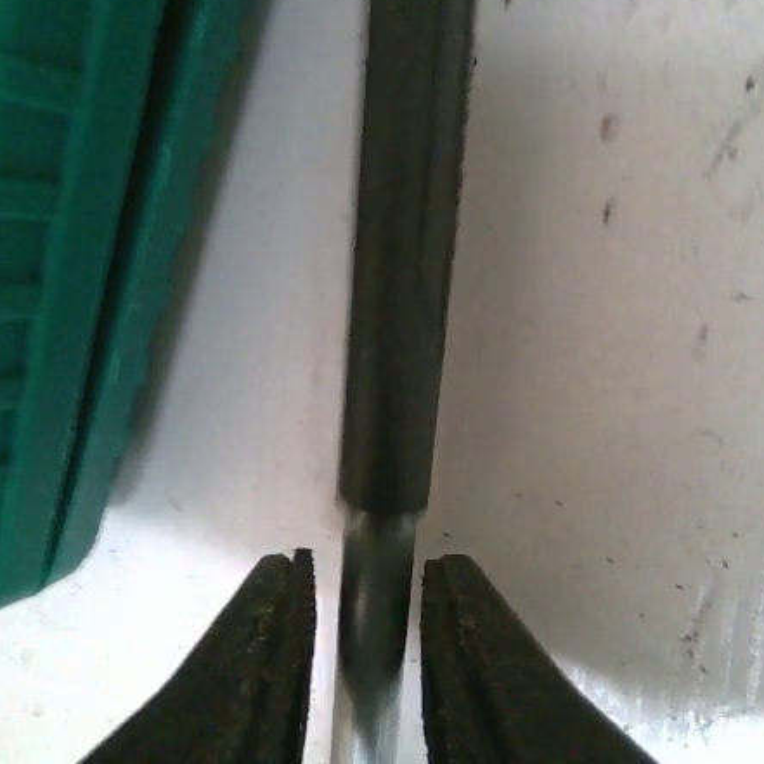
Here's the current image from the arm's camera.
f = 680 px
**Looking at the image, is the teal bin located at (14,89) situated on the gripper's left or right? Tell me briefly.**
Left, judging by the image.

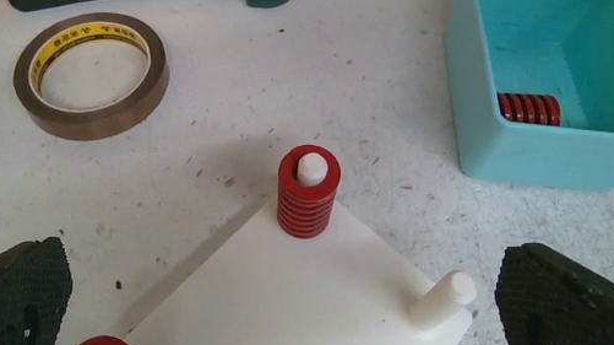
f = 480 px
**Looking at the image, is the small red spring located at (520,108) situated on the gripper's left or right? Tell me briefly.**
Right, judging by the image.

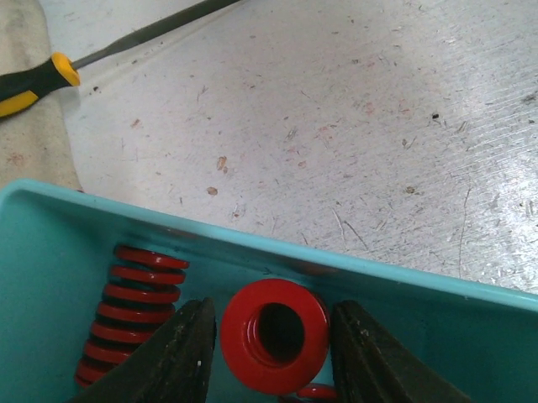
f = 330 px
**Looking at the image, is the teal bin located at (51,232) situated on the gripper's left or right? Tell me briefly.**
Left, judging by the image.

